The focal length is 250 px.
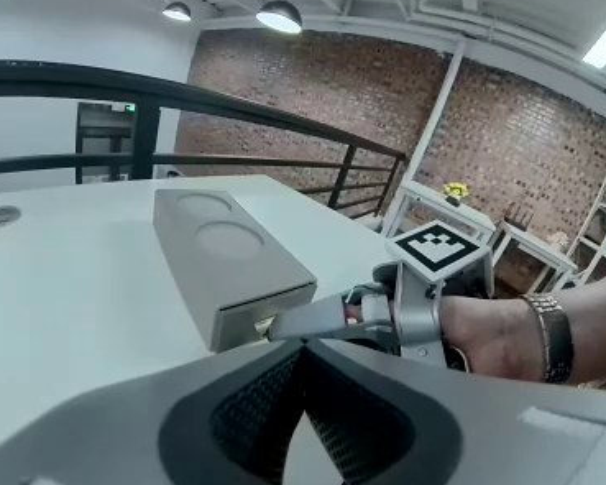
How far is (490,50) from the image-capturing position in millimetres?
1864

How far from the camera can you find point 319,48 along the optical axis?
303.3 centimetres

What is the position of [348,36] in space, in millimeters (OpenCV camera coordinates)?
(647, -2867, 2783)

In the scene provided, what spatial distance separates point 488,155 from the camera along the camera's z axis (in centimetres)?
226.5

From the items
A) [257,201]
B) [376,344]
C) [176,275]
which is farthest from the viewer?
[257,201]

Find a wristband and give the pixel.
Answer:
(542,339)

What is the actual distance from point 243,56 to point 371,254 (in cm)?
480.8

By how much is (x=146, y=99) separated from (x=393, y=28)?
3282mm

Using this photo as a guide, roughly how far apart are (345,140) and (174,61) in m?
4.811

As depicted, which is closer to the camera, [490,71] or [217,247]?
[217,247]

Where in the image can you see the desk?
(43, 314)

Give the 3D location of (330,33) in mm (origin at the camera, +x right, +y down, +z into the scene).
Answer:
(406, -3025, 2888)

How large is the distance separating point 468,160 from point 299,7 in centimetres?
348.7

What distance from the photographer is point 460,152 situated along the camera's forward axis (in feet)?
7.937

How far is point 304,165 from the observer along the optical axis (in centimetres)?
131.2

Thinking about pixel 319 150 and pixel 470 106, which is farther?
pixel 319 150

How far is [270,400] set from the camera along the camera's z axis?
3.32 inches

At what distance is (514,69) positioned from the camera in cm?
180.2

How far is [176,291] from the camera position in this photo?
270mm
